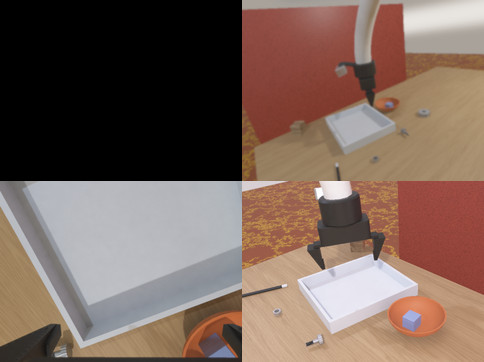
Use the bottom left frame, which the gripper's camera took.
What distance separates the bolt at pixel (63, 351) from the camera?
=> 24.4 cm or so.
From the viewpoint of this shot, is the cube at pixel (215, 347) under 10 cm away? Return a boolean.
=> False
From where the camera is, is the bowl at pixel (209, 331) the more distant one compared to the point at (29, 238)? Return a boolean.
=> True
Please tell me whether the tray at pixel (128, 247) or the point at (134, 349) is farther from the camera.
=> That would be the point at (134, 349).
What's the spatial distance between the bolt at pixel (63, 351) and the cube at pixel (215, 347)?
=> The distance is about 17.4 cm.
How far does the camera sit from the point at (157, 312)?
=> About 22.0 cm.
